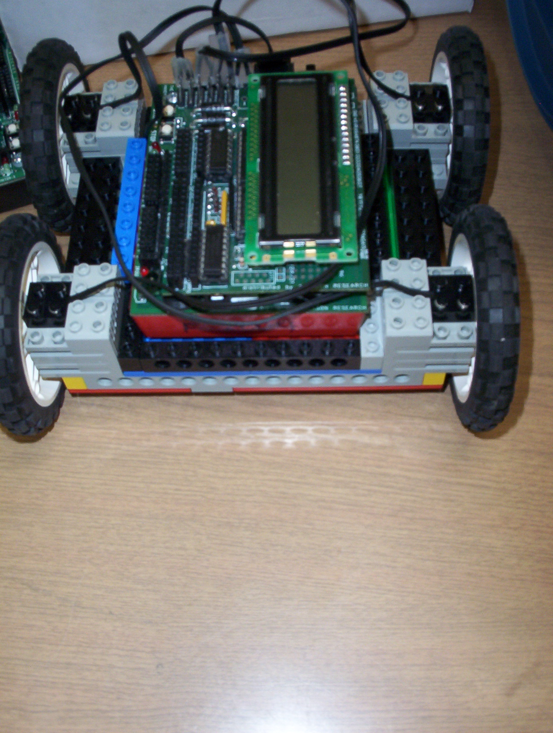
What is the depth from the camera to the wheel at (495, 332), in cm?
30.5
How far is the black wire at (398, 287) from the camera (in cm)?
28.9
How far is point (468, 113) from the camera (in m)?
0.343
